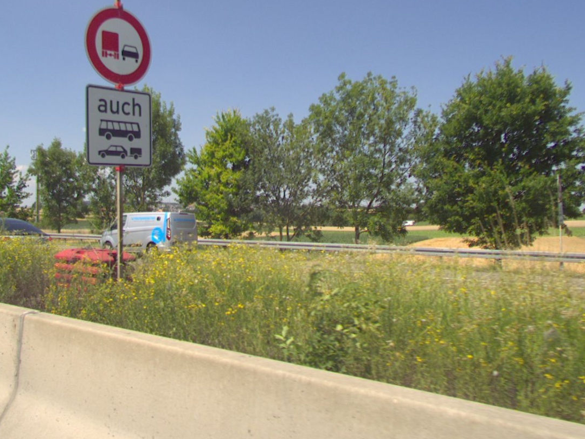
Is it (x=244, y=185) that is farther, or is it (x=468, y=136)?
(x=244, y=185)

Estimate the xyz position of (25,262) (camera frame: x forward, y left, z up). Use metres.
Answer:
(5.83, 3.04, -0.49)

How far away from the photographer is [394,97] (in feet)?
87.3

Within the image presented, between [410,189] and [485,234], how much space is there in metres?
3.73

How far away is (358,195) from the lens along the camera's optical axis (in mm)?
26093

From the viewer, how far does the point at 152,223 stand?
21.6 m

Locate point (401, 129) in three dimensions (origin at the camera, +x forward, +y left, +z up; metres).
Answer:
(25.76, -4.91, 4.00)

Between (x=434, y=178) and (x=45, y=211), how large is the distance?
104 ft

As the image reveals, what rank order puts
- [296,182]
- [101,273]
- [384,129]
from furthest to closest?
[296,182]
[384,129]
[101,273]

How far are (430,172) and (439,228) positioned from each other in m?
2.70

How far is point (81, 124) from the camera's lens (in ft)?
16.0

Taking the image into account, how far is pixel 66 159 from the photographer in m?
42.6

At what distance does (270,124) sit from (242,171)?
4254 mm

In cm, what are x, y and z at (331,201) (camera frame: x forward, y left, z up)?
(3286, -224, 105)

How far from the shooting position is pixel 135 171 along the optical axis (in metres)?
34.4

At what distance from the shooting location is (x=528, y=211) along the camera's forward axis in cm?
2227

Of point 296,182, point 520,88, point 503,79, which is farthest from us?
point 296,182

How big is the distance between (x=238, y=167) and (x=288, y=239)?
543cm

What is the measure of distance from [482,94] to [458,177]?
3372 millimetres

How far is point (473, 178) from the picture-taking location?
23.2 meters

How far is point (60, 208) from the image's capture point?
141ft

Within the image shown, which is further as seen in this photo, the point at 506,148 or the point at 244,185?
the point at 244,185
